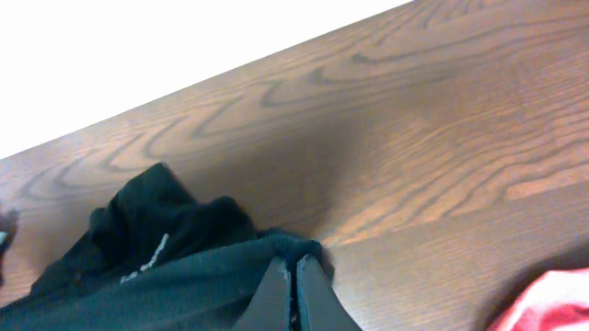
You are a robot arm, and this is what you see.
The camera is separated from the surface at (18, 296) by 53.0 cm.
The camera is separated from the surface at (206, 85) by 55.4 cm.
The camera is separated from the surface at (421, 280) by 37.8 cm.
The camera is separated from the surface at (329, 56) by 50.3 cm.
